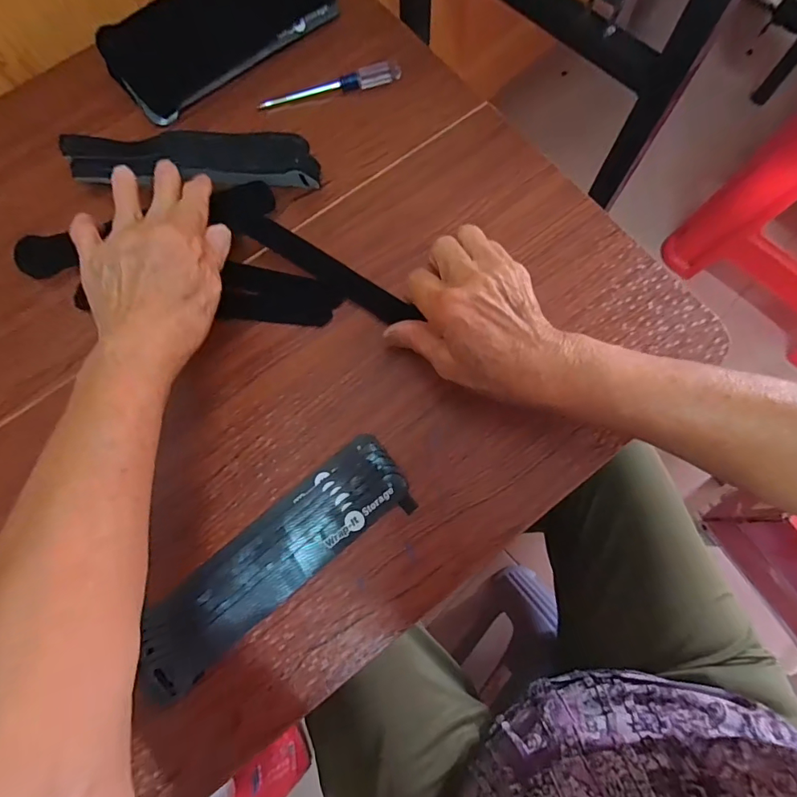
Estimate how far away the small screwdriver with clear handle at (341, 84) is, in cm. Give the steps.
Edges: (260, 110), (400, 68)
True span ≈ 12.6 cm
Span in the image = sqrt((400 - 260)^2 + (110 - 68)^2) = 146 px
Focal length ≈ 460 px
Distance from the camera = focal length * true span / span in the image = 460 * 12.6 / 146 = 39.7 cm
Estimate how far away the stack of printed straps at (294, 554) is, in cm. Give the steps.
Edges: (138, 676), (397, 465)
True span ≈ 22.0 cm
Span in the image = sqrt((397 - 138)^2 + (676 - 465)^2) = 334 px
Distance from the camera = focal length * true span / span in the image = 460 * 22.0 / 334 = 30.3 cm
